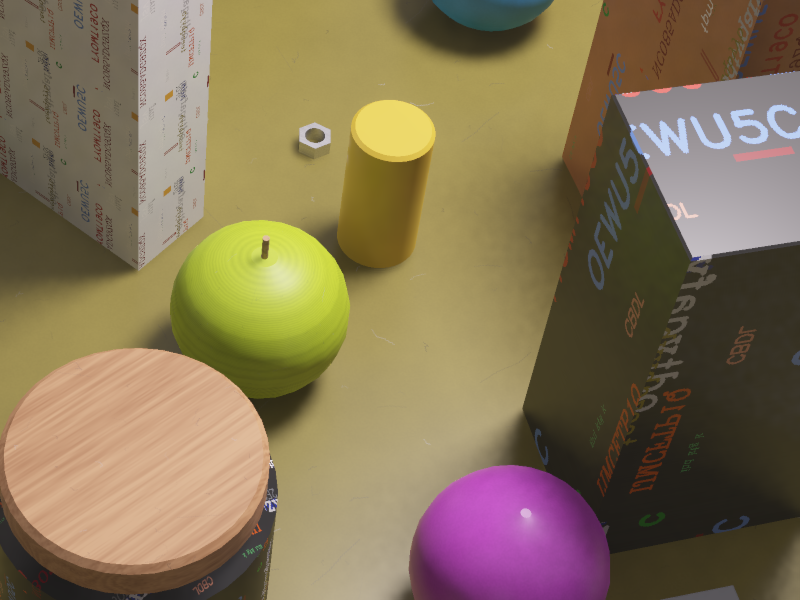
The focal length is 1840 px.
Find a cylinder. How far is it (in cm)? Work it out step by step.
Location: (385, 182)
Edge pixels: (344, 177), (425, 190)
Size in the image = sqrt((425 - 344)^2 + (190 - 177)^2) = 82 px
Real size ≈ 3.1 cm
Distance = focal length * real size / size in the image = 1840 * 3.1 / 82 = 69.6 cm
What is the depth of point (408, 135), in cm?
68.3
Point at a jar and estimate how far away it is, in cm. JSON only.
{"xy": [135, 484], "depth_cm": 52.4}
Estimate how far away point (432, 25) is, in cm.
81.6
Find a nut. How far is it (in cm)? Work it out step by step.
Location: (315, 134)
Edge pixels: (298, 141), (330, 141)
Size in the image = 330 - 298 = 32 px
Real size ≈ 1.3 cm
Distance = focal length * real size / size in the image = 1840 * 1.3 / 32 = 74.8 cm
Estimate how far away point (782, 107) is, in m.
0.564
